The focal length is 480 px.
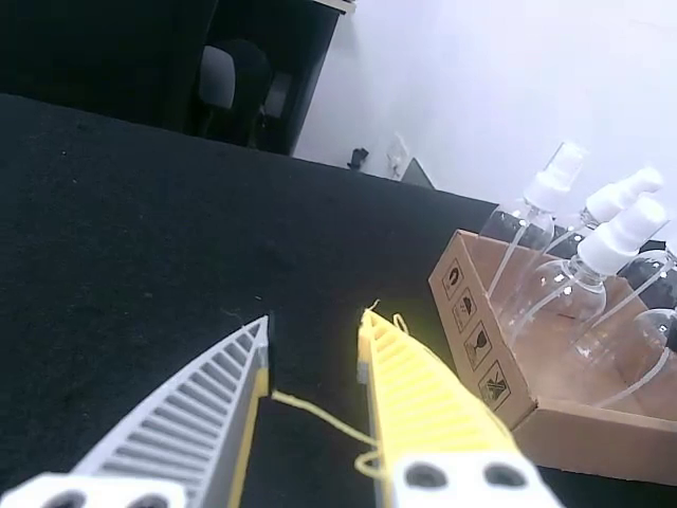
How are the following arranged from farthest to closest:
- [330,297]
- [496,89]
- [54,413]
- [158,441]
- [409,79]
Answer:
[409,79], [496,89], [330,297], [54,413], [158,441]

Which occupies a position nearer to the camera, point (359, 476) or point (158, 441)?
point (158, 441)

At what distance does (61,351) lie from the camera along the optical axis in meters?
0.230

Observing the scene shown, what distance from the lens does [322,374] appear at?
27.4cm

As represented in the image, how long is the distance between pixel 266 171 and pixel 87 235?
0.170 m

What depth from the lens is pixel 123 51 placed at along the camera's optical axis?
0.664 m

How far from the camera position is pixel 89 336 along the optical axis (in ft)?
0.792

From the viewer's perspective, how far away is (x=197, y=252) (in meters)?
0.314

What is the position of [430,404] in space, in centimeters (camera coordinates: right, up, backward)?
(2.1, -3.1, -9.6)

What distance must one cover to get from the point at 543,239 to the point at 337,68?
1.511m

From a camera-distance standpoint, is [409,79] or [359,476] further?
[409,79]

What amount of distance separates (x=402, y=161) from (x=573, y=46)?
702 mm

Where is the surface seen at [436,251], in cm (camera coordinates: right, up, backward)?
(9.7, -0.3, -42.4)

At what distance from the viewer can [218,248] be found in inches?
12.78

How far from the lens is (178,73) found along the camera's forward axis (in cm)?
70.4

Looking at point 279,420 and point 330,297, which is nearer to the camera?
point 279,420

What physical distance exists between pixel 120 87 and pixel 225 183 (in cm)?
41.1

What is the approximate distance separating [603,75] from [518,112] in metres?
0.223

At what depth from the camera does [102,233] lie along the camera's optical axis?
0.298 metres

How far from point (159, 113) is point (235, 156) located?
37.2 cm

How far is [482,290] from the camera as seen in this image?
0.314m

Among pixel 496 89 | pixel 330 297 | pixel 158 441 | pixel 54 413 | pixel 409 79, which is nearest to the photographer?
pixel 158 441

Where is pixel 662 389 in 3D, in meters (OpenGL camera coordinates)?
(0.234, -0.099, -0.335)
